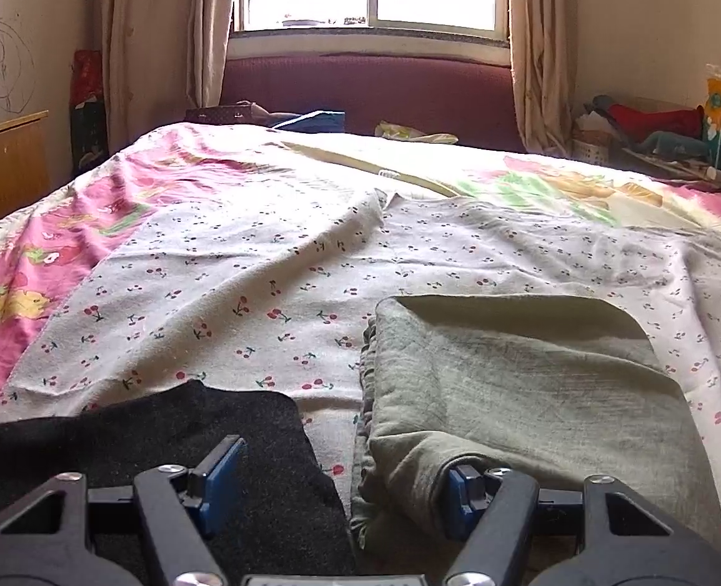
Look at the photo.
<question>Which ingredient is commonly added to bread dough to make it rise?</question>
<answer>Yeast</answer>
<question>Guess how far the grey-green pants near (523, 398) is from the lens. Round it.</question>
<answer>In camera coordinates, the grey-green pants near (523, 398) have a depth of 22 centimeters.</answer>
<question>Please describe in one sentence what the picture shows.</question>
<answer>The picture shows an open gripper with blue pads in front of a black cloth and a folded grey-green cloth, which lie on a bed covered with patterned sheets beneath a bright window.</answer>
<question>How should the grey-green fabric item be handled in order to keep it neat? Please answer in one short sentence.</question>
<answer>Grasp it gently and lift it slowly so that its folds stay in place.</answer>
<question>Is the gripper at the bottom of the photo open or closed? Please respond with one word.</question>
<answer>Open</answer>
<question>How far back from the lens is the cherry-print sheet near (230, 292)? Round it.</question>
<answer>Seen from the camera, the cherry-print sheet near (230, 292) lies at a depth of 33 centimeters.</answer>
